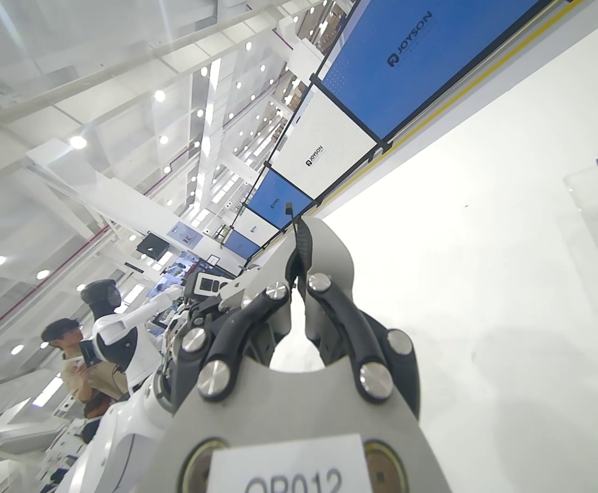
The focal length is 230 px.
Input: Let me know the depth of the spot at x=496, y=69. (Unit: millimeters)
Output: ~1409 millimeters
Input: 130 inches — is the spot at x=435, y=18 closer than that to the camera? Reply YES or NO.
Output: YES
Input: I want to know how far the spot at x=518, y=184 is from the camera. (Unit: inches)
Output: ~9.0 inches
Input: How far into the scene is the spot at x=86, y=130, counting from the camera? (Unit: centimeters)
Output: ~424.9 centimeters
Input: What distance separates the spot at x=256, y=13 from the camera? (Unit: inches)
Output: ~241.2 inches
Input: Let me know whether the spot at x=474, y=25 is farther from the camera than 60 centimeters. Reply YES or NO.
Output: YES
